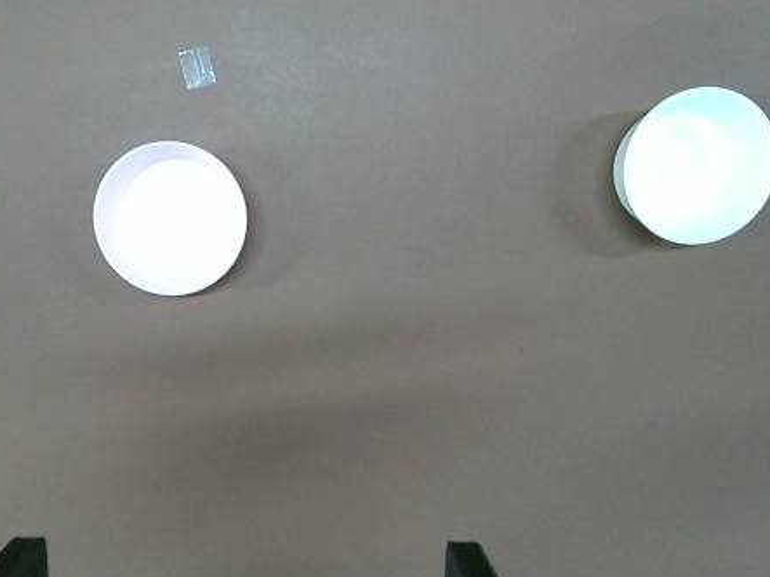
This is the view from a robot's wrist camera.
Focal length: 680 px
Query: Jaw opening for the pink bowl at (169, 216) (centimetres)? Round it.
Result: 12 centimetres
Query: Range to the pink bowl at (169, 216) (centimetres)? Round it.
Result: 56 centimetres
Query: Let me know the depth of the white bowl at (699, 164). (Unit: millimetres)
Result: 526 millimetres
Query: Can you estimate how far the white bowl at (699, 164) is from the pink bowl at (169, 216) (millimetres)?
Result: 427 millimetres
